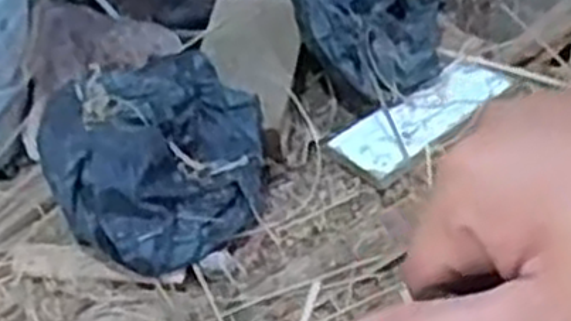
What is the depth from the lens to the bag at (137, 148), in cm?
106.7
